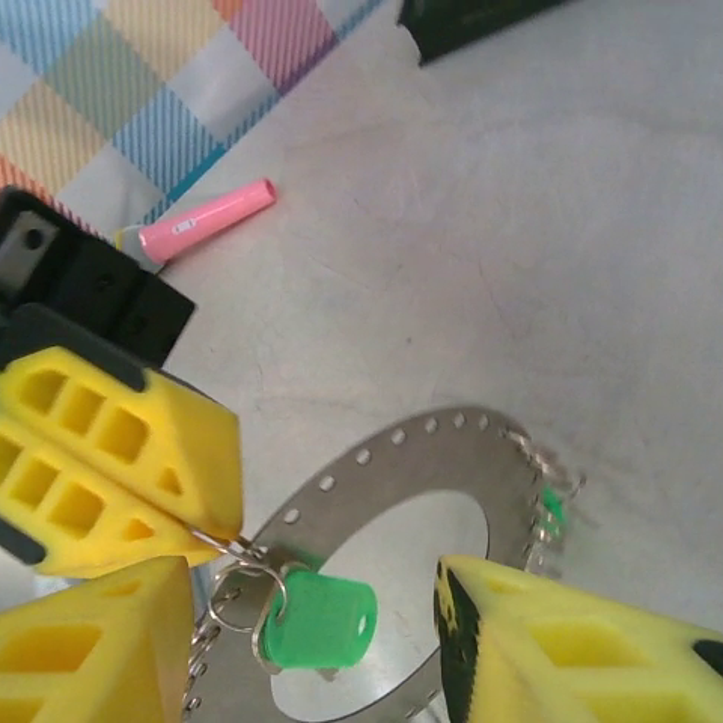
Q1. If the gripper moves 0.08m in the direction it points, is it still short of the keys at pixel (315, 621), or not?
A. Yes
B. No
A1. B.

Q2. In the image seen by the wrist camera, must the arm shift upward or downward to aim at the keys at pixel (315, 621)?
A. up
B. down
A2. B.

